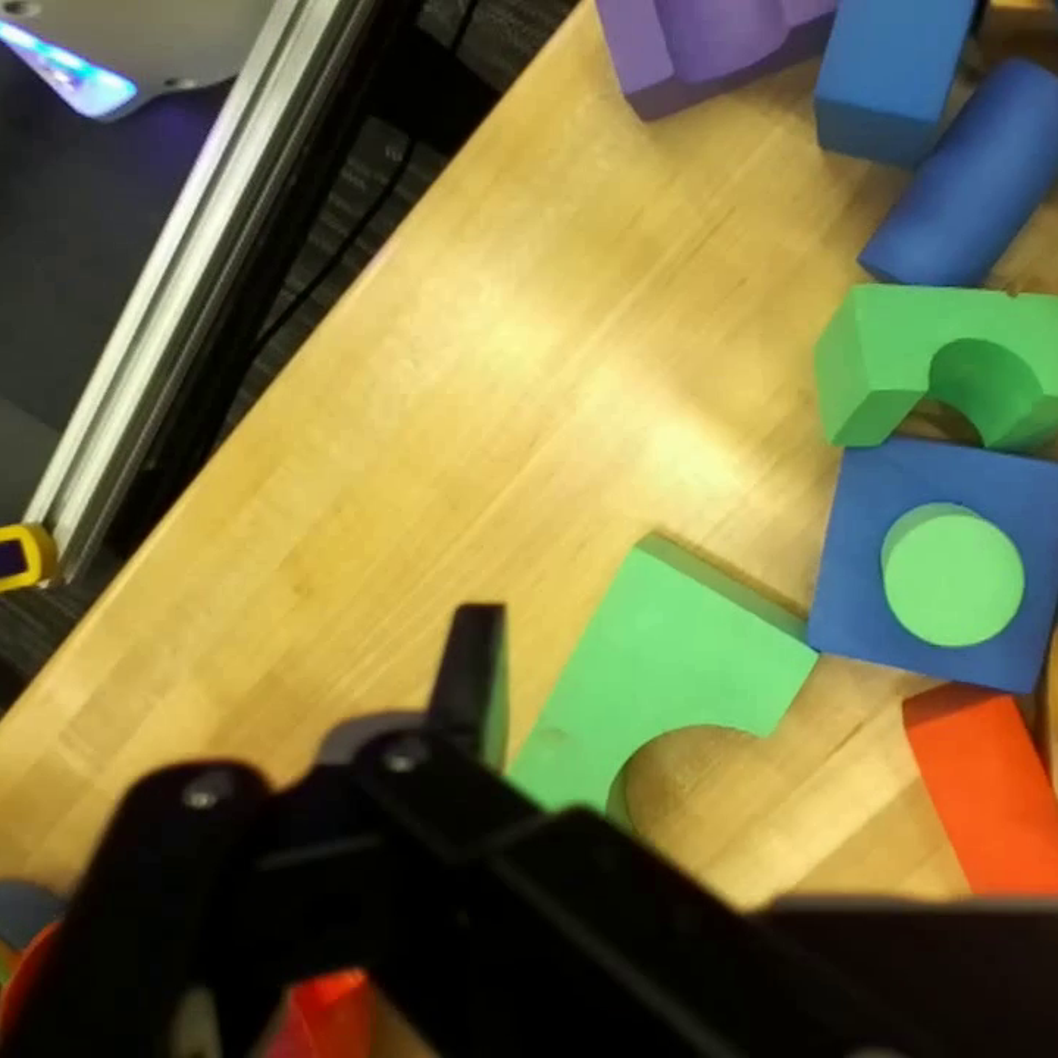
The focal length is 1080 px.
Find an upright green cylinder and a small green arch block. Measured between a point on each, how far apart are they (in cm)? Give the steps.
Upright green cylinder: at (954, 573), depth ≈ 30.8 cm
Small green arch block: at (947, 315), depth ≈ 33.3 cm
Difference in the image plane ≈ 7.9 cm
Depth difference = 33.3 - 30.8 = 2.5 cm
Total distance = √(difference in the image plane² + depth difference²) = √(7.9² + 2.5²) = 8.3 cm
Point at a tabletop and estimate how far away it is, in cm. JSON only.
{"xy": [550, 428], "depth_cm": 41.7}
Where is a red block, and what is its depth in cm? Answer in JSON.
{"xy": [998, 800], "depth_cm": 36.1}
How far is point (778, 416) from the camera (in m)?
0.40
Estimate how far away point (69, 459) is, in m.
0.48
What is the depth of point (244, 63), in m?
0.44
